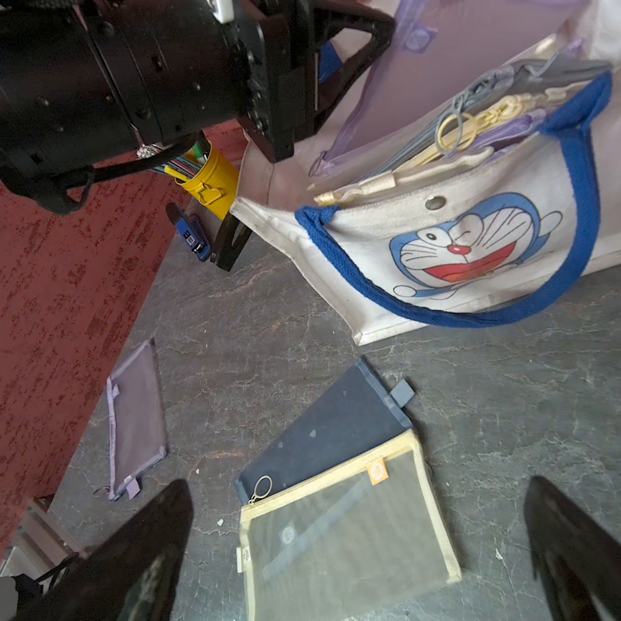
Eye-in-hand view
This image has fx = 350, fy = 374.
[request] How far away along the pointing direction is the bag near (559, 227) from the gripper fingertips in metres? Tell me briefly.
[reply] 0.21 m forward.
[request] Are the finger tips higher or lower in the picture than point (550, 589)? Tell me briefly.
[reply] The finger tips are higher in the picture.
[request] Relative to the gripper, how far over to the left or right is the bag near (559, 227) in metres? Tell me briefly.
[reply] 0.16 m right or so.
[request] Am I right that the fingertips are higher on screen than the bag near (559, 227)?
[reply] No.
